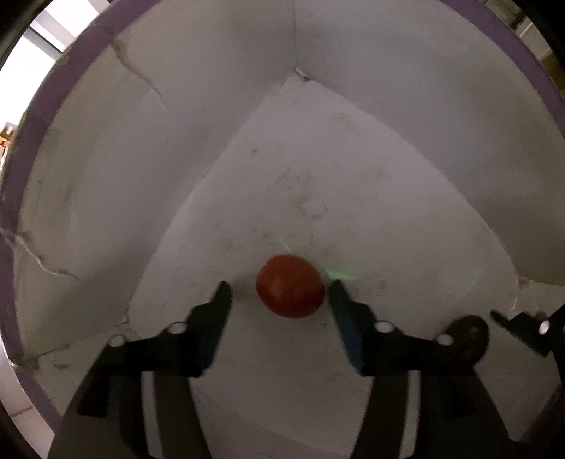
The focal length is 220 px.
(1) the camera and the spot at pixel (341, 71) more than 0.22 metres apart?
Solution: Nope.
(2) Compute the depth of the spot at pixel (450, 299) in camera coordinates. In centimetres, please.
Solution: 13.6
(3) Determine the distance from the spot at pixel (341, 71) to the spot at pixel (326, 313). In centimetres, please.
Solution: 16.9
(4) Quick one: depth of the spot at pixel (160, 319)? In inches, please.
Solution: 6.0
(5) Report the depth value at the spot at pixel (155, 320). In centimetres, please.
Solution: 15.3
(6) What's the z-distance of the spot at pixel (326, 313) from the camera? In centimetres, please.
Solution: 14.6
